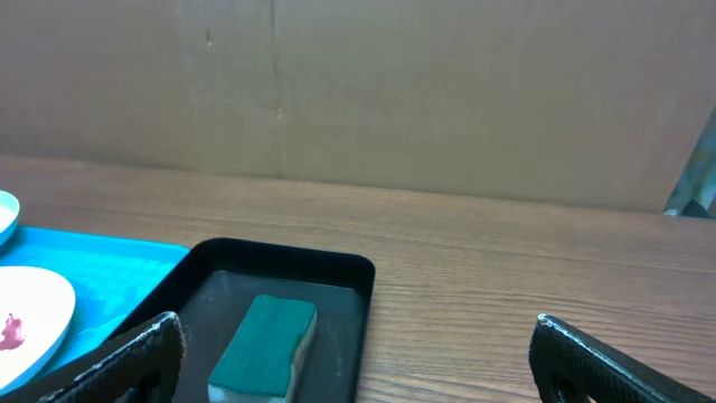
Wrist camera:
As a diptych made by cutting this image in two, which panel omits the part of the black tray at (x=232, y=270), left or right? Right.
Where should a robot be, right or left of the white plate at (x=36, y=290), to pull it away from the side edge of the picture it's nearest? Right.
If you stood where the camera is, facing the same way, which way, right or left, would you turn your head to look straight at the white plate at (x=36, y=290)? Left.
